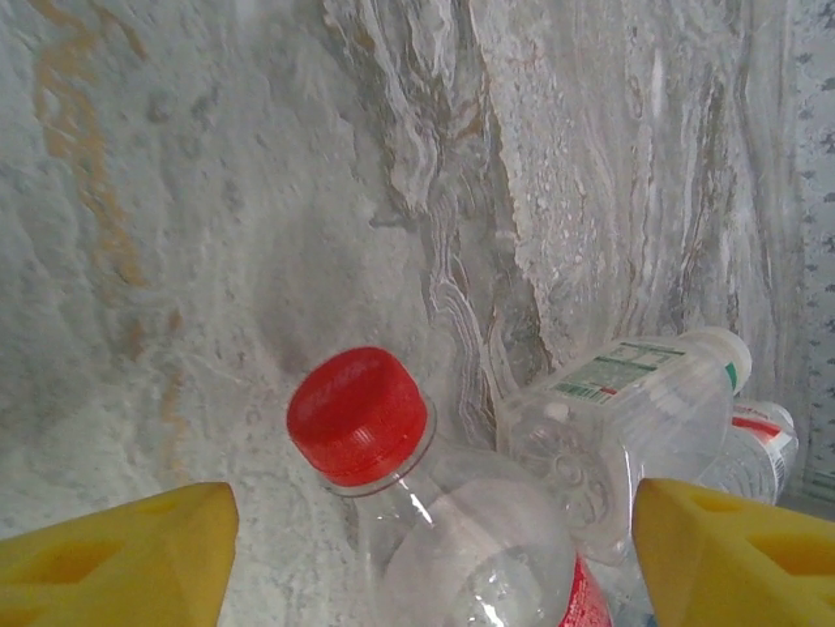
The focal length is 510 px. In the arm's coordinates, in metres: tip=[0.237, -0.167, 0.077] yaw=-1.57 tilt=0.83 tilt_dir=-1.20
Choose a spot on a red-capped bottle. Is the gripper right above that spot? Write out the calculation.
Red-capped bottle: pixel (363, 436)
Going straight down, the gripper lands at: (362, 470)
Error right in the image ≈ 0.000 m
Error up in the image ≈ 0.008 m
Image right, in the arm's axes = (cos(yaw), sin(yaw)) = (cos(-1.57), sin(-1.57)) = (0.001, -1.000)
Image up, in the arm's axes = (-sin(yaw), cos(yaw)) = (1.000, 0.001)
Move = error right × image right + error up × image up = 0.000 × (0.001, -1.000) + 0.008 × (1.000, 0.001) = (0.008, 0.000) m
New position = tip + move = (0.237, -0.167) + (0.008, 0.000) = (0.245, -0.167) m
Length of the move = √(0.008² + 0.000²) = 0.008 m
Lined up (within 0.02 m)? 0.008 < 0.02, so yes
